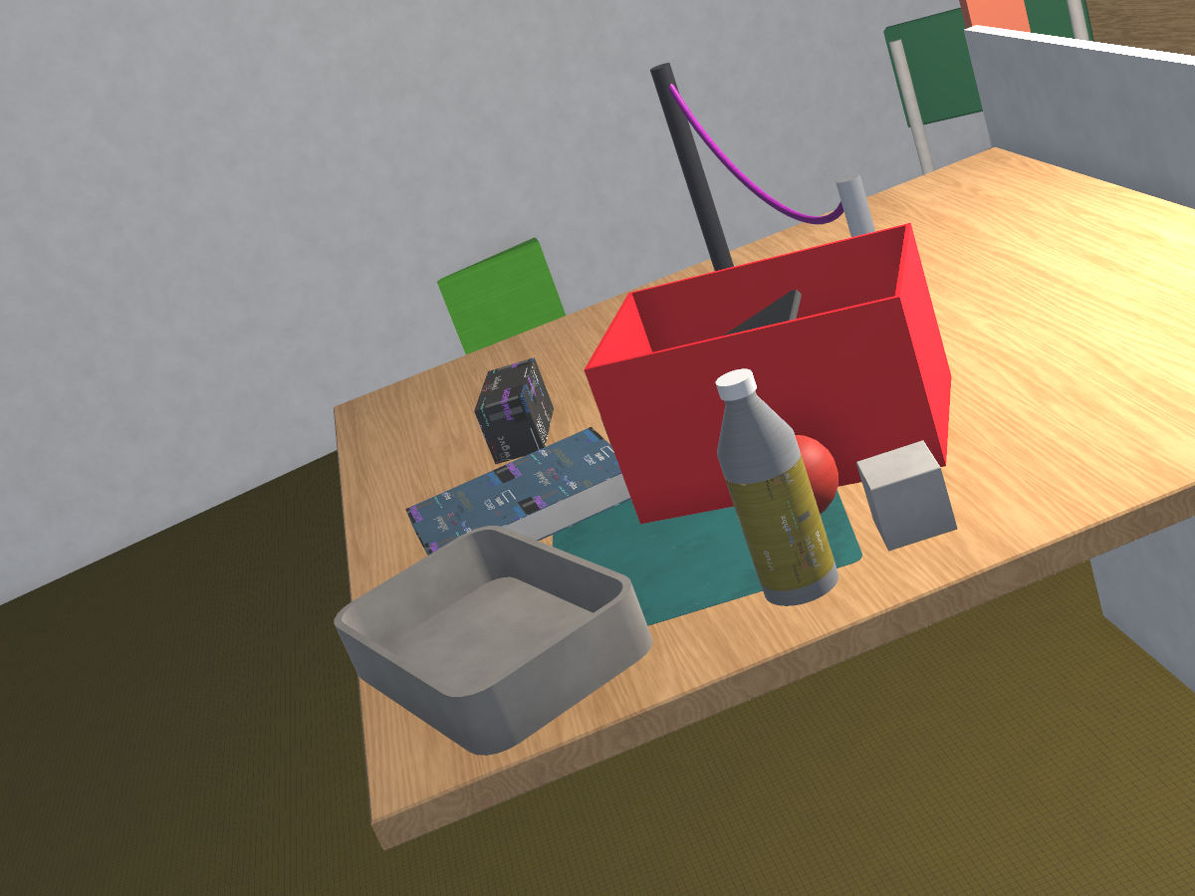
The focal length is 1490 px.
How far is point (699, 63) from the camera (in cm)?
475.3
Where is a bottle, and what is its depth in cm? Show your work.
Location: (772, 496)
Edges: (731, 371), (808, 601)
Apparent span = √((808 − 731)² + (601 − 371)²) = 243 px
Real span ≈ 20.3 cm
Distance = focal length × real span ÷ apparent span = 1490 × 20.3 ÷ 243 = 124.5 cm
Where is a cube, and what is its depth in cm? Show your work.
Location: (906, 495)
Edges: (893, 450), (921, 540)
Apparent span = √((921 − 893)² + (540 − 450)²) = 94 px
Real span ≈ 8.1 cm
Distance = focal length × real span ÷ apparent span = 1490 × 8.1 ÷ 94 = 128.4 cm
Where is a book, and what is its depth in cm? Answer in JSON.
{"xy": [528, 494], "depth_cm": 154.2}
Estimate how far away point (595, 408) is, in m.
1.790
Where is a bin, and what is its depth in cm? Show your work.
Location: (490, 629)
Edges: (391, 699), (606, 568)
Apparent span = √((606 − 391)² + (699 − 568)²) = 252 px
Real span ≈ 21.8 cm
Distance = focal length × real span ÷ apparent span = 1490 × 21.8 ÷ 252 = 128.9 cm
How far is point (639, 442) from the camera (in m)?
1.422
